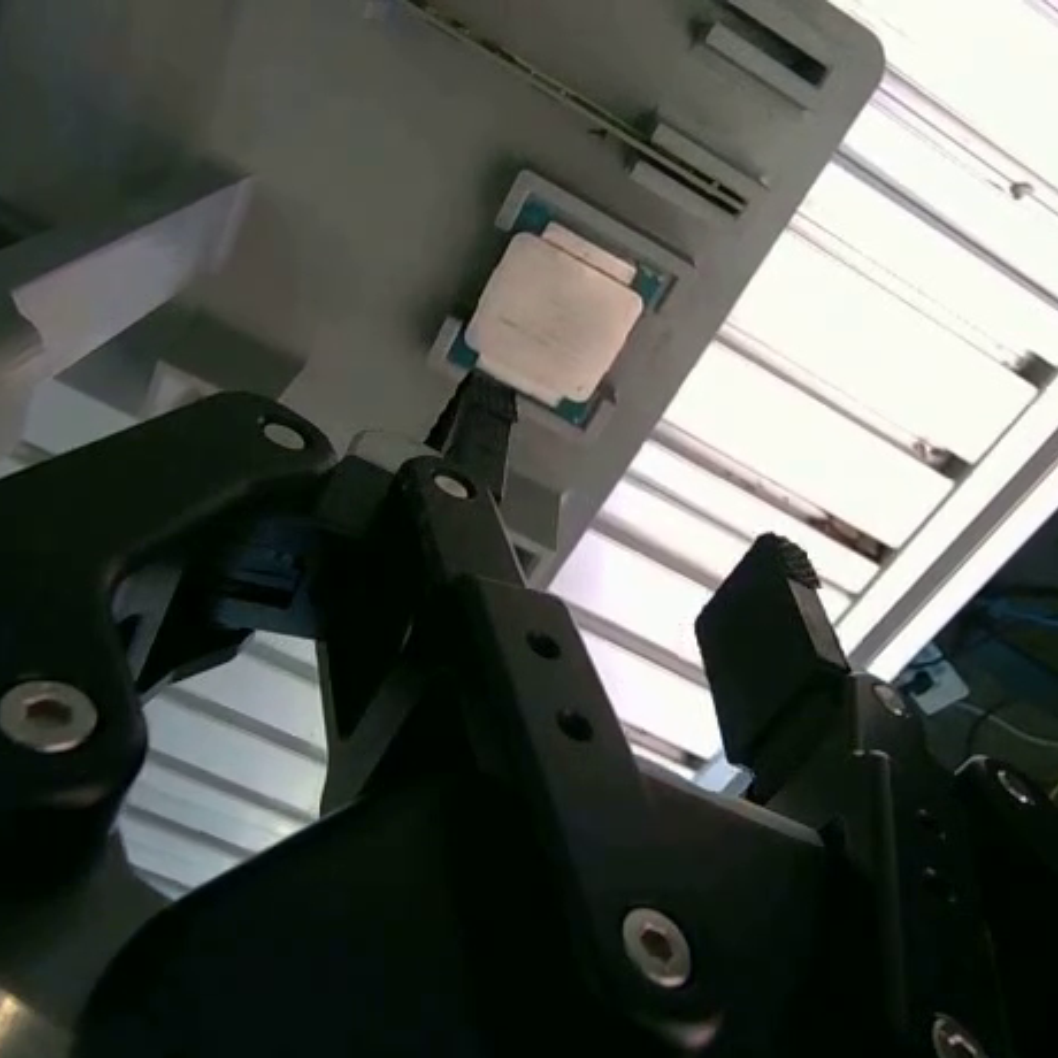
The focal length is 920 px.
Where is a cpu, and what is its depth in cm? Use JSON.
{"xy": [553, 325], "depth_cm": 26.7}
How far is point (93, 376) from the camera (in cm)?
29.8
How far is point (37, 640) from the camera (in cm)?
6.9
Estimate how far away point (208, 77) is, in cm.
25.0
